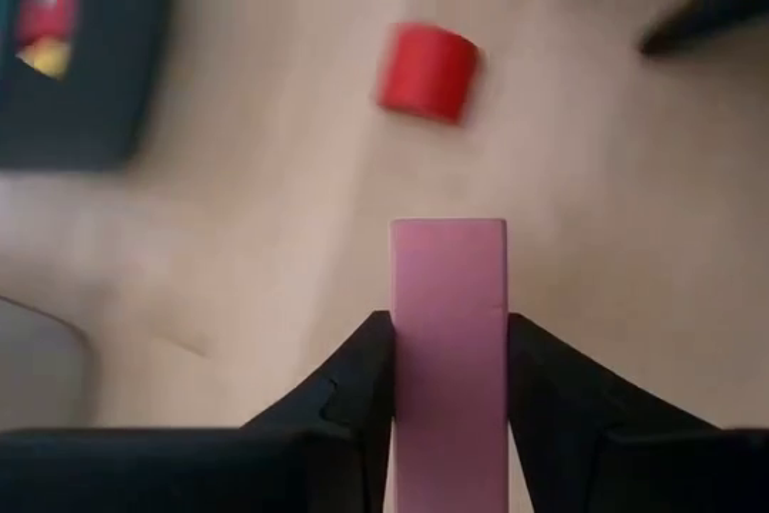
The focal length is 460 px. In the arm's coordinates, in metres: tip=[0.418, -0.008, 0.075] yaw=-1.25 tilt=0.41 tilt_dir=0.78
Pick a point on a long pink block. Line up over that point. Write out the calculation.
Long pink block: at (450, 342)
Spot straight below the gripper: (445, 341)
Error right in the picture ≈ 0.003 m
Error up in the picture ≈ 0.003 m
Picture right, in the arm's axes = (cos(yaw), sin(yaw)) = (cos(-1.25), sin(-1.25)) = (0.315, -0.949)
Picture up, in the arm's axes = (-sin(yaw), cos(yaw)) = (0.949, 0.315)
Move = error right × picture right + error up × picture up = 0.003 × (0.315, -0.949) + 0.003 × (0.949, 0.315) = (0.004, -0.002) m
New position = tip + move = (0.418, -0.008) + (0.004, -0.002) = (0.422, -0.010) m
Length of the move = √(0.004² + (-0.002)²) = 0.004 m
Already lined up (within 0.02 m)? 0.004 < 0.02, so yes
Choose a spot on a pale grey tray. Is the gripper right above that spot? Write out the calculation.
Pale grey tray: at (2, 372)
Spot straight below the gripper: (445, 341)
Error right in the picture ≈ -0.190 m
Error up in the picture ≈ -0.025 m
Picture right, in the arm's axes = (cos(yaw), sin(yaw)) = (cos(-1.25), sin(-1.25)) = (0.315, -0.949)
Picture up, in the arm's axes = (-sin(yaw), cos(yaw)) = (0.949, 0.315)
Move = error right × picture right + error up × picture up = -0.190 × (0.315, -0.949) + (-0.025) × (0.949, 0.315) = (-0.084, 0.172) m
New position = tip + move = (0.418, -0.008) + (-0.084, 0.172) = (0.334, 0.164) m
Length of the move = √((-0.084)² + 0.172²) = 0.191 m
Lined up (within 0.02 m)? 0.191 ≥ 0.02, so no
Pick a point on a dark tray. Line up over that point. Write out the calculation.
Dark tray: at (71, 116)
Spot straight below the gripper: (445, 341)
Error right in the picture ≈ -0.153 m
Error up in the picture ≈ 0.079 m
Picture right, in the arm's axes = (cos(yaw), sin(yaw)) = (cos(-1.25), sin(-1.25)) = (0.315, -0.949)
Picture up, in the arm's axes = (-sin(yaw), cos(yaw)) = (0.949, 0.315)
Move = error right × picture right + error up × picture up = -0.153 × (0.315, -0.949) + 0.079 × (0.949, 0.315) = (0.027, 0.170) m
New position = tip + move = (0.418, -0.008) + (0.027, 0.170) = (0.445, 0.162) m
Length of the move = √(0.027² + 0.170²) = 0.172 m
Already lined up (within 0.02 m)? 0.172 ≥ 0.02, so no
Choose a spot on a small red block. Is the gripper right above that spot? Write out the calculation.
Small red block: at (427, 71)
Spot straight below the gripper: (445, 341)
Error right in the picture ≈ -0.011 m
Error up in the picture ≈ 0.089 m
Picture right, in the arm's axes = (cos(yaw), sin(yaw)) = (cos(-1.25), sin(-1.25)) = (0.315, -0.949)
Picture up, in the arm's axes = (-sin(yaw), cos(yaw)) = (0.949, 0.315)
Move = error right × picture right + error up × picture up = -0.011 × (0.315, -0.949) + 0.089 × (0.949, 0.315) = (0.081, 0.038) m
New position = tip + move = (0.418, -0.008) + (0.081, 0.038) = (0.499, 0.030) m
Length of the move = √(0.081² + 0.038²) = 0.089 m
Lined up (within 0.02 m)? 0.089 ≥ 0.02, so no
